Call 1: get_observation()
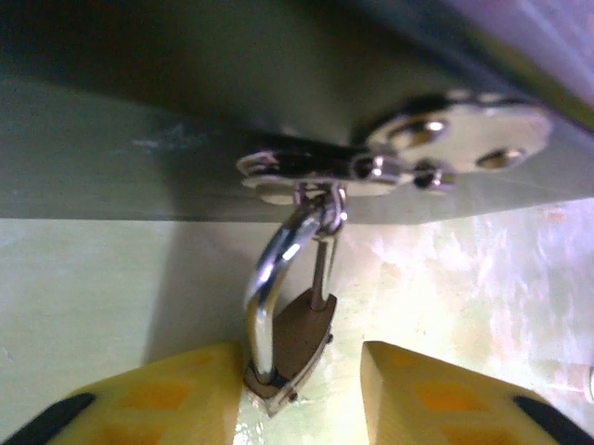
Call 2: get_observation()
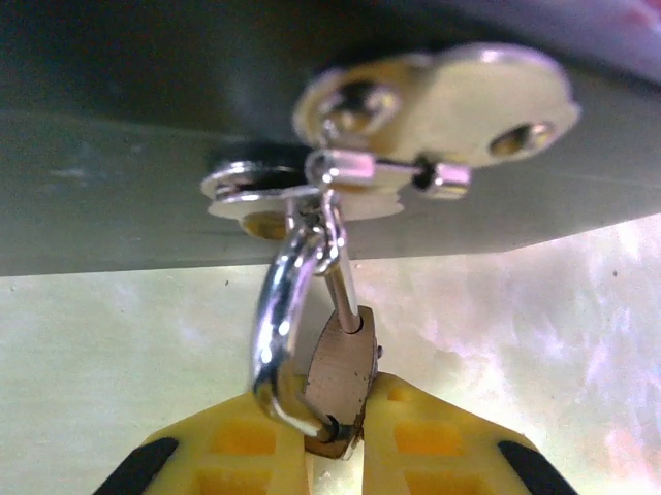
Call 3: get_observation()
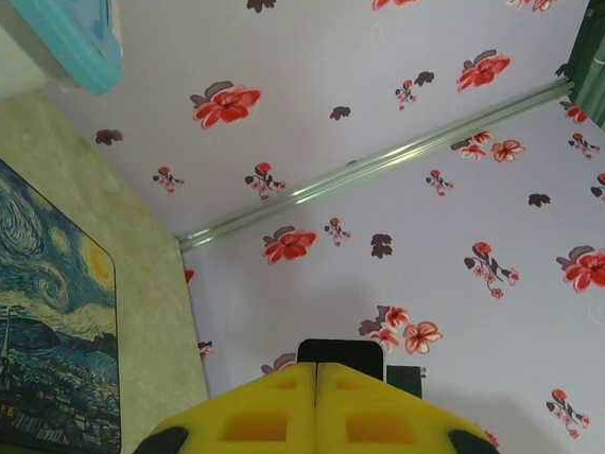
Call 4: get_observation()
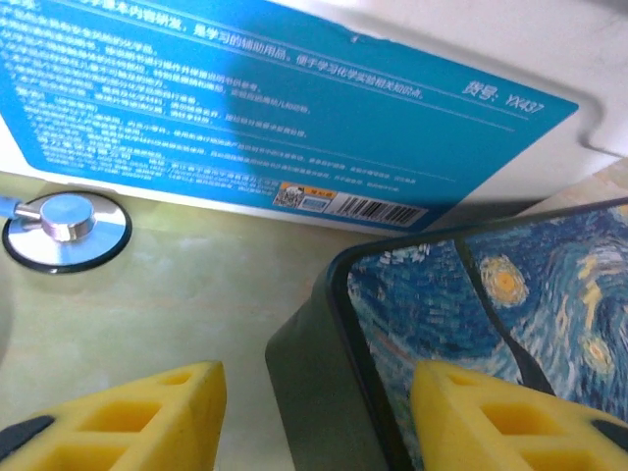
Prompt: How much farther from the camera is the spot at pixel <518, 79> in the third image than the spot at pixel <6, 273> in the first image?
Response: 82.1 cm

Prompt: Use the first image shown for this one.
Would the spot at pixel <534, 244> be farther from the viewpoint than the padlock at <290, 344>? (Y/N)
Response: Y

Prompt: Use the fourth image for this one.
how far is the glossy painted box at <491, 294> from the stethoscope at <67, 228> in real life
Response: 15.6 cm

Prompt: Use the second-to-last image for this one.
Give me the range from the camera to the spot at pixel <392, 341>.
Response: 74.8 cm

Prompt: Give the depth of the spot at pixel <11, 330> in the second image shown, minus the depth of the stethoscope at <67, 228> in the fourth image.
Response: -7.5 cm

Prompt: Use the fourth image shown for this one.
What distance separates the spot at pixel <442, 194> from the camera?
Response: 17.3 cm

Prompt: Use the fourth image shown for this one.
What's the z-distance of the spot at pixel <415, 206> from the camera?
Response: 18.2 cm

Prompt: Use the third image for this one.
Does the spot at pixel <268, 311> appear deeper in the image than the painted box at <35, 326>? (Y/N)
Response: Y

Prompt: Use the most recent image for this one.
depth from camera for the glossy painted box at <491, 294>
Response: 11.7 cm

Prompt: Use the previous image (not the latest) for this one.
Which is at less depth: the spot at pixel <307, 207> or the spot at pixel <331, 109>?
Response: The spot at pixel <331, 109>

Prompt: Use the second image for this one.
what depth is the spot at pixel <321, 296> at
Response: 10.9 cm

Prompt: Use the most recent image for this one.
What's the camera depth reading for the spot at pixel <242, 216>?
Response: 20.0 cm

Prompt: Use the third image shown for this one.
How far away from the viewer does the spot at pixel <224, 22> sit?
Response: 59.9 cm

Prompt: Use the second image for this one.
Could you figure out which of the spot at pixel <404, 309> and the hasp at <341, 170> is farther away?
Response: The spot at pixel <404, 309>

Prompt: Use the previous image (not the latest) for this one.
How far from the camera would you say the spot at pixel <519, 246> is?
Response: 78.6 cm

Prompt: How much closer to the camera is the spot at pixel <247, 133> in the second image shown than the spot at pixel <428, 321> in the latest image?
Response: 5.8 cm

